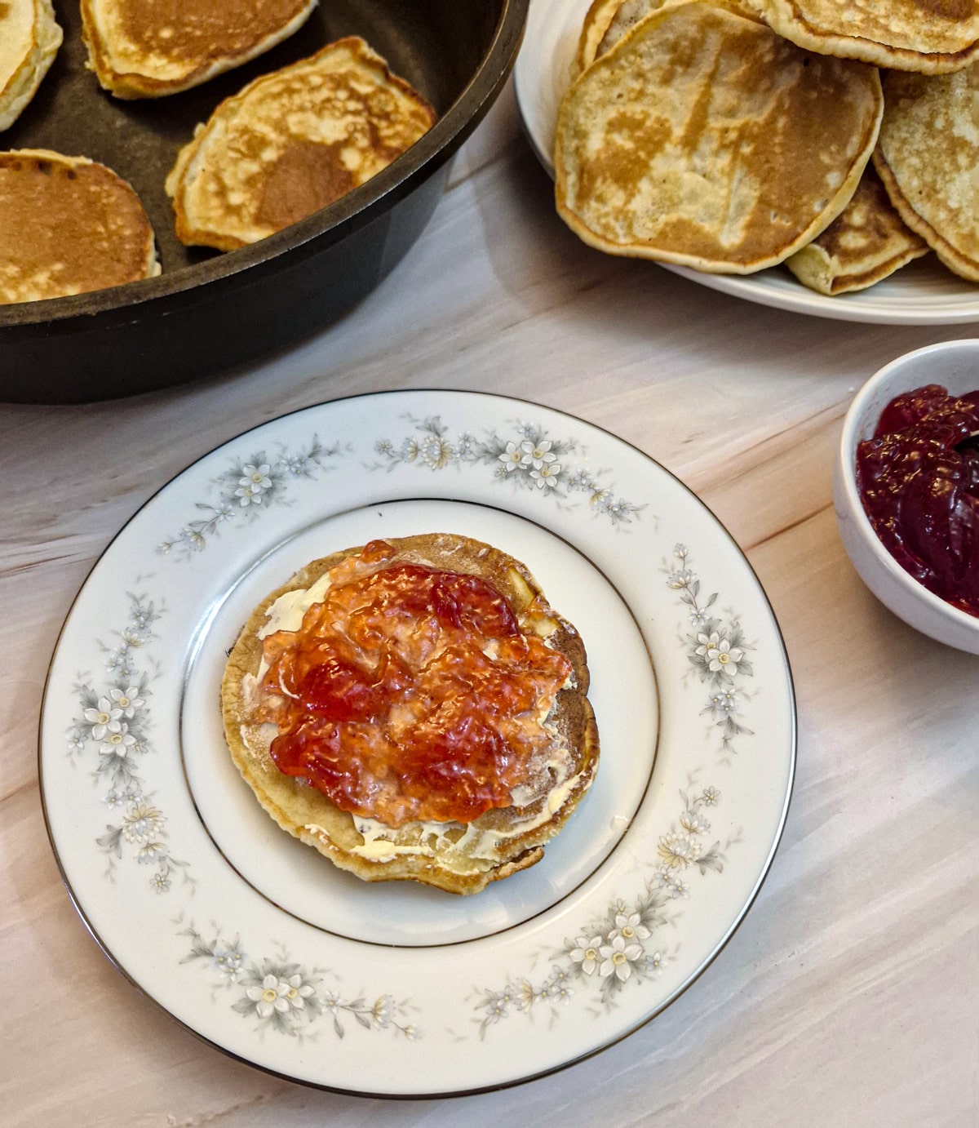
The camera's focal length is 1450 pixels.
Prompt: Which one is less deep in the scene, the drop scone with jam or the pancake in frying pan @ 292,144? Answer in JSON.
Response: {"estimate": "drop scone with jam"}

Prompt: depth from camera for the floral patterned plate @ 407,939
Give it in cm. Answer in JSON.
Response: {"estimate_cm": 32.0}

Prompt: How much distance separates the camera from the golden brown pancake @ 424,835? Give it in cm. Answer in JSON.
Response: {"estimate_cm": 32.4}

